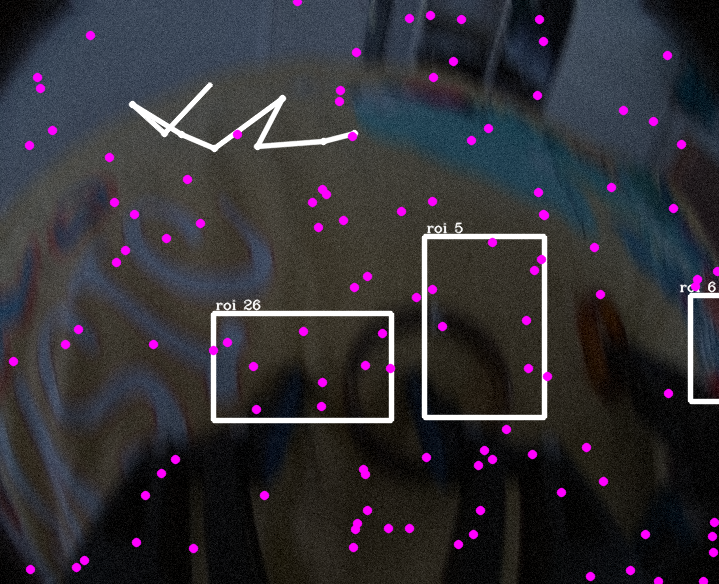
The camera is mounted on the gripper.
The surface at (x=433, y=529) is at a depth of 7.2 cm.
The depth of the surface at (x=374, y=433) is 9.0 cm.
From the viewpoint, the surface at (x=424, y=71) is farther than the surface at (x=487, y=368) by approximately 49.9 cm.
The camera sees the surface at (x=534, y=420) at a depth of 9.9 cm.
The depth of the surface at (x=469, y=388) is 10.7 cm.
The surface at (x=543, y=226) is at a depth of 17.6 cm.
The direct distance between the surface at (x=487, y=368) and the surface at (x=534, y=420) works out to 3.5 cm.
